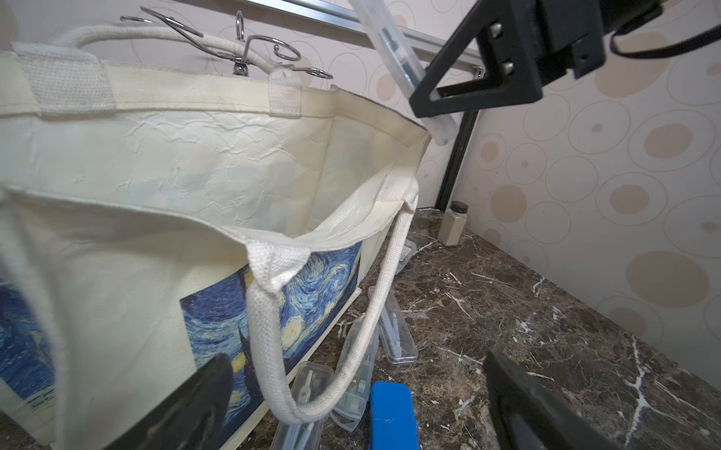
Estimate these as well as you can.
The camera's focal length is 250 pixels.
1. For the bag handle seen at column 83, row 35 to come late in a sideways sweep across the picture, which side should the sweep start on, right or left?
right
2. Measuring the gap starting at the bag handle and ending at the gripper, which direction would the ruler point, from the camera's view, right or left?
right
